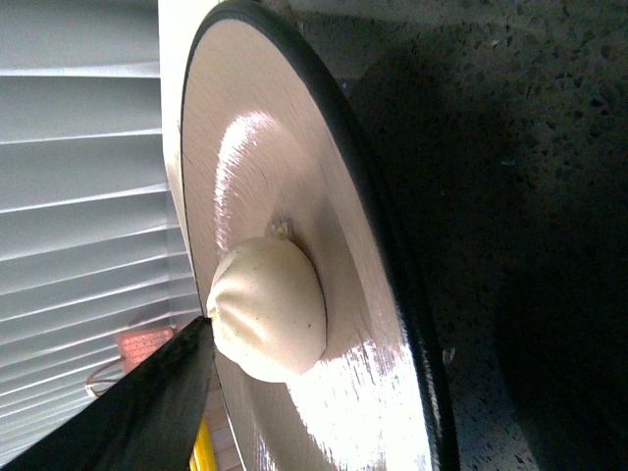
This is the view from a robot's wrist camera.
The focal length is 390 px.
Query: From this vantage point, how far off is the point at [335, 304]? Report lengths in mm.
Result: 134 millimeters
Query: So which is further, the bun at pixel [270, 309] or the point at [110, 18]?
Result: the point at [110, 18]
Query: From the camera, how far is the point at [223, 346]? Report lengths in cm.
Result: 13.8 centimeters
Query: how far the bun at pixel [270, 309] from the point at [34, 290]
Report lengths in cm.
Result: 101.9 centimeters
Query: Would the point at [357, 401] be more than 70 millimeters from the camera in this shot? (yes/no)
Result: yes
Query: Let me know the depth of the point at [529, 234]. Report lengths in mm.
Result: 89 millimeters
